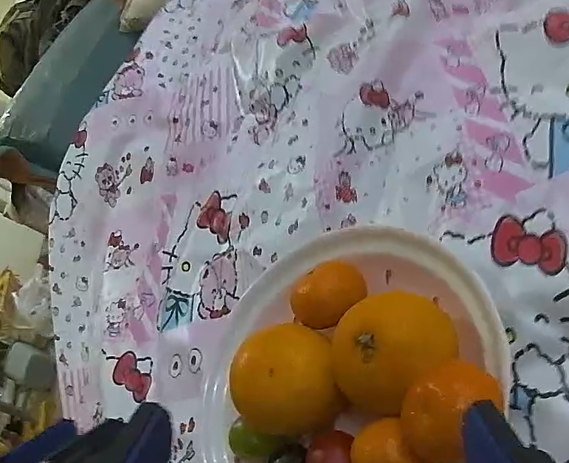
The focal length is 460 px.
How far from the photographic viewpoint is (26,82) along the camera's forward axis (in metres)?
0.566

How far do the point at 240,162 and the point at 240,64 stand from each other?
14.3 centimetres

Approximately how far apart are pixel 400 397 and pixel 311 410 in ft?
0.174

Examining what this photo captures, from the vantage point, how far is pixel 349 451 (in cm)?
20.5

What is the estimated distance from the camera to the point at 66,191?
20.35 inches

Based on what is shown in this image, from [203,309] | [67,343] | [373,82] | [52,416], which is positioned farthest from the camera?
[52,416]

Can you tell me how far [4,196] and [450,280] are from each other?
2809 millimetres

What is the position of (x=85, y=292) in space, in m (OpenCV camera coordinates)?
(-0.235, 0.066, 0.498)

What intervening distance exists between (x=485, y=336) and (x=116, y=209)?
1.447 ft

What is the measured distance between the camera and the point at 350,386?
0.663 ft

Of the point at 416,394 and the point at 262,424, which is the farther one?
the point at 262,424

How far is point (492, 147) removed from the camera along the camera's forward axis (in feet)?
0.804

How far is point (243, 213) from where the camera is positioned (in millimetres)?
367

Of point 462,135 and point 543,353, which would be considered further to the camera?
point 462,135

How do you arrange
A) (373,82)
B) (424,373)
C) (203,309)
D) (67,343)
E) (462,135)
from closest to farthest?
1. (424,373)
2. (462,135)
3. (373,82)
4. (203,309)
5. (67,343)

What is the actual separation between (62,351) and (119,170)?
22.5 centimetres

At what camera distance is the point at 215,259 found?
1.212ft

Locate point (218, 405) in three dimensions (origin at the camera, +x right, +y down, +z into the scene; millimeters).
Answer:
(-45, 113, 283)

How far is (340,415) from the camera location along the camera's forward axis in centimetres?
23.0

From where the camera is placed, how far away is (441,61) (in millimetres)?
311

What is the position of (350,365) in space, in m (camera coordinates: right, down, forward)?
(0.030, 0.060, 0.200)

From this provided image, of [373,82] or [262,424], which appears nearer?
[262,424]

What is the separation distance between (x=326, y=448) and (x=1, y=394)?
223.8 cm
